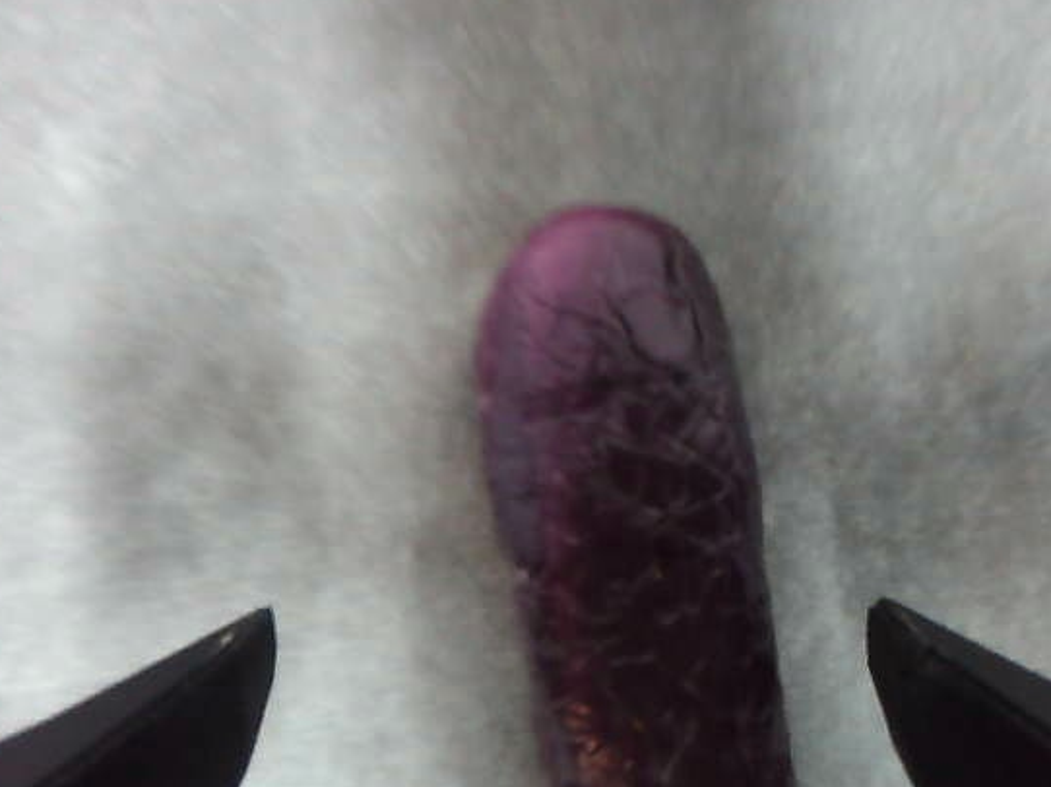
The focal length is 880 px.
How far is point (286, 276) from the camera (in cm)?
16.8
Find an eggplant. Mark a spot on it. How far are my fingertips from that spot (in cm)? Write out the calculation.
Where the fingertips would meet: pixel (574, 633), depth ≈ 13.3 cm
Eggplant: pixel (638, 572), depth ≈ 12.6 cm
Ahead = object depth − fingertip depth = 12.6 − 13.3 = -0.7 cm
Right of the fingertips ≈ 0.9 cm
Down from the fingertips ≈ -1.0 cm
Straight-line distance = √(ahead² + right² + down²) = √((-0.7)² + 0.9² + (-1.0)²) = 1.5 cm
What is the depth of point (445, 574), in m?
0.16
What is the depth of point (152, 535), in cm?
16.7
